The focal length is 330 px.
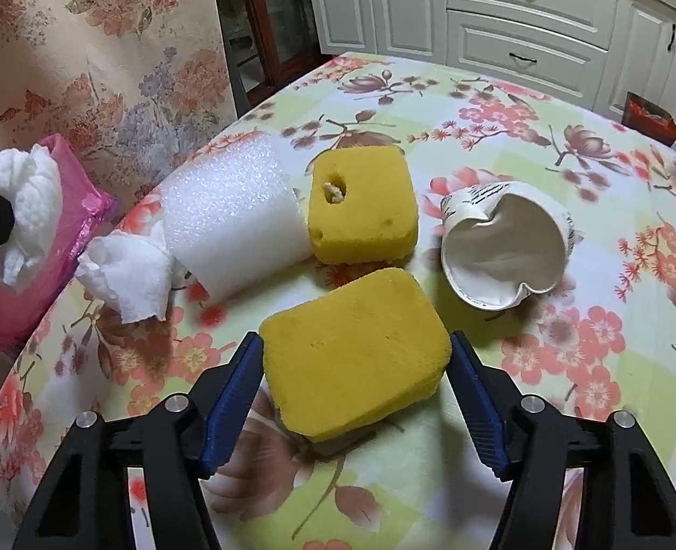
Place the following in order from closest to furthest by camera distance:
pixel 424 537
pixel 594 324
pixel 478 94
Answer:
pixel 424 537 < pixel 594 324 < pixel 478 94

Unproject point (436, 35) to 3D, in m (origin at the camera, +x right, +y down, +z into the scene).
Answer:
(0.443, -1.096, 1.181)

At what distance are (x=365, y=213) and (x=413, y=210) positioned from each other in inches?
0.88

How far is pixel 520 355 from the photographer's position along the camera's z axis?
0.132 m

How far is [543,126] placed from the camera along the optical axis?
0.719 ft

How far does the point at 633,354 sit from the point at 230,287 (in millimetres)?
215

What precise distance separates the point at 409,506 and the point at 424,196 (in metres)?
0.168

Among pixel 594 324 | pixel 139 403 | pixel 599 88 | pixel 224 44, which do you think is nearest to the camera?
pixel 594 324

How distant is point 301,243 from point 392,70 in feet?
0.849

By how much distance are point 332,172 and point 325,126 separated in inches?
4.32

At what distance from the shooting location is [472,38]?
1100mm

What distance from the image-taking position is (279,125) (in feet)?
0.884

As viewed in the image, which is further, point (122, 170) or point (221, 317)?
point (122, 170)

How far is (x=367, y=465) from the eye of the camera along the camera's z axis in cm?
12.0

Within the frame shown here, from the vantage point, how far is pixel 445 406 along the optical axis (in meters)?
0.127

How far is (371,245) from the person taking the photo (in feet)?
0.493

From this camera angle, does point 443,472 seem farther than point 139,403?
No

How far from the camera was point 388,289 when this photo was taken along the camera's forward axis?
0.126 m

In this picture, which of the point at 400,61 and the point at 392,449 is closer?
the point at 392,449

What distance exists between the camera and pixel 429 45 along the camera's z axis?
1248mm

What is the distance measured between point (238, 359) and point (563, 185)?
219 millimetres

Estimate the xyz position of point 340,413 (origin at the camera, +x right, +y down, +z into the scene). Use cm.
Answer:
(0.0, 4.7, 10.5)

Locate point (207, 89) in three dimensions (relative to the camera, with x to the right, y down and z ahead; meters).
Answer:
(-0.234, -0.320, 0.483)
